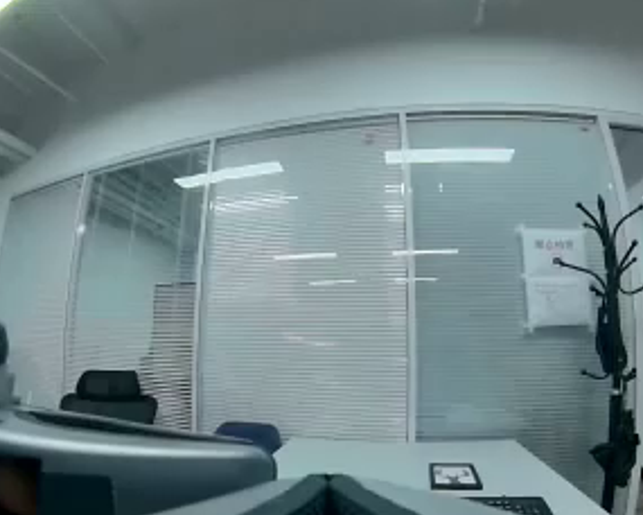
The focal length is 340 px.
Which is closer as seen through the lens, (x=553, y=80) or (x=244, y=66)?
(x=553, y=80)

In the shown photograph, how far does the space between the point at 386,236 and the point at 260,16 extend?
6.340 ft

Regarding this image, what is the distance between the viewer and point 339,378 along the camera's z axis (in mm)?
1462

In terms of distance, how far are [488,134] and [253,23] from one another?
181.1cm

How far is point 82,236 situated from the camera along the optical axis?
7.020ft

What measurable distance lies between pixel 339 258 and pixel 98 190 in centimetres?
187.0

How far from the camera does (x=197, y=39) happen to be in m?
2.352

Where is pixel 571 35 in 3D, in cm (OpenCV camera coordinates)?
(151.7, -143.1, 165.6)

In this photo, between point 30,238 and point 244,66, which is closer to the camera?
point 244,66

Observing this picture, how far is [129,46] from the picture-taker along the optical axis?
2.600 m

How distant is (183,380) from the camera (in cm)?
163.6

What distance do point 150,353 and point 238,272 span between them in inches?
27.61

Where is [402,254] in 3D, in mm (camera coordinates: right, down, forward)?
(377, -20, 1555)

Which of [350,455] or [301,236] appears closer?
[350,455]

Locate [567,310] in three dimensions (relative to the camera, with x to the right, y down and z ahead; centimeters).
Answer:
(109.1, 20.7, 128.9)

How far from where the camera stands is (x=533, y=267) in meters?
1.380

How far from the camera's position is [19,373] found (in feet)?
6.545

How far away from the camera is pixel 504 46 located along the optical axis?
68.25 inches

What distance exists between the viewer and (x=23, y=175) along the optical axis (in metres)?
2.570

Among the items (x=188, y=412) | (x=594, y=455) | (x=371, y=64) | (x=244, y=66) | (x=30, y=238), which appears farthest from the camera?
(x=30, y=238)

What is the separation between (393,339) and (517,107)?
1.368 m

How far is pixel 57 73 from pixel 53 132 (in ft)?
2.114

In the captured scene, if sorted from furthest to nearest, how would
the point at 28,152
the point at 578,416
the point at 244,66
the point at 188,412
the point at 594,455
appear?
the point at 28,152 > the point at 244,66 > the point at 188,412 > the point at 578,416 > the point at 594,455
